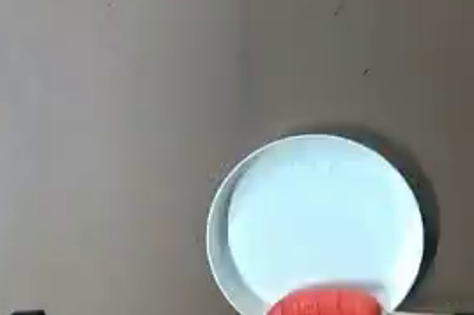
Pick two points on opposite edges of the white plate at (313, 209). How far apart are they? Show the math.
Real span: about 18.3 cm
Opposite edges: (207, 241), (420, 214)
Span in pixels = sqrt((420 - 207)^2 + (241 - 214)^2) = 215 px
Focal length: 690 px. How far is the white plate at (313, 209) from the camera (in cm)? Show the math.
Depth = focal length * real span / span in pixels = 690 * 18.3 / 215 = 58.7 cm
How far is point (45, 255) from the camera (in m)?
0.606
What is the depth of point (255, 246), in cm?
59.6
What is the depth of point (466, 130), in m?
0.581
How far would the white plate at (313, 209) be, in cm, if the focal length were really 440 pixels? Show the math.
Depth = focal length * real span / span in pixels = 440 * 18.3 / 215 = 37.5 cm
